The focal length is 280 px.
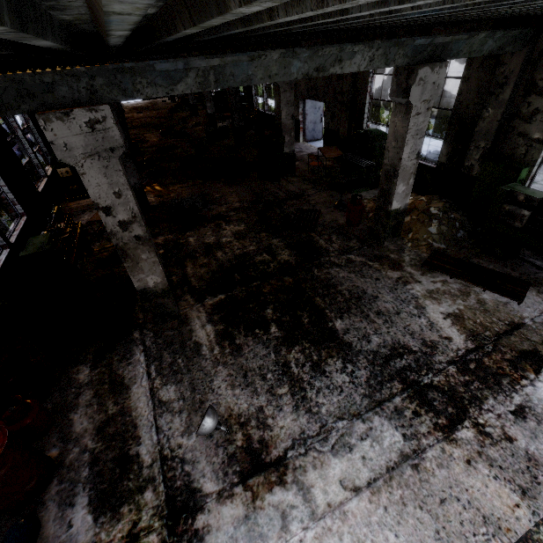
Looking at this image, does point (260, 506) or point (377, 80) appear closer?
point (260, 506)

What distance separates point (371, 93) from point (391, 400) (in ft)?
36.1

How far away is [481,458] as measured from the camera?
3.63 metres

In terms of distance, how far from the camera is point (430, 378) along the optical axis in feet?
14.9

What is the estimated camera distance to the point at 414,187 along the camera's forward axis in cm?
999

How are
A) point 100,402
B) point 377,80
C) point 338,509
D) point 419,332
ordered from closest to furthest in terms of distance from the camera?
1. point 338,509
2. point 100,402
3. point 419,332
4. point 377,80

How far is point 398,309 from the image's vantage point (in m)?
5.76

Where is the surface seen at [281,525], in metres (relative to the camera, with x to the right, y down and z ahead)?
(0.12, 2.99, 3.27)

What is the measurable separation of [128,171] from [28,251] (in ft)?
15.8

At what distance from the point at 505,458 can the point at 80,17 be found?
261 inches

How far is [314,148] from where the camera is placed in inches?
598

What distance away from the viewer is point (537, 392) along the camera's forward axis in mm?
4237

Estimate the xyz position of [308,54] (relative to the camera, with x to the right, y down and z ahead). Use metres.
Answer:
(0.56, -3.28, 4.29)

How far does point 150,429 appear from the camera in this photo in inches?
167

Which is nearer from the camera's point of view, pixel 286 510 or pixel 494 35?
pixel 286 510

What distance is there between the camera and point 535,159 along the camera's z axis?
6652 millimetres

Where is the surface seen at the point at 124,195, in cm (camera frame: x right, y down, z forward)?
(-222, -114, 429)

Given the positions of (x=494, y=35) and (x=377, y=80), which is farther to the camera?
(x=377, y=80)

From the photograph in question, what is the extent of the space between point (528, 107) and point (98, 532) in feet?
36.2

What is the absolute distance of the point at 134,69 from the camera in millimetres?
3558

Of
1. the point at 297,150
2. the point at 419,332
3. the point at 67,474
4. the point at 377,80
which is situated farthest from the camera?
the point at 377,80

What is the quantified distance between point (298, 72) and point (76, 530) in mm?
6932

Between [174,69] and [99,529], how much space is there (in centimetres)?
582
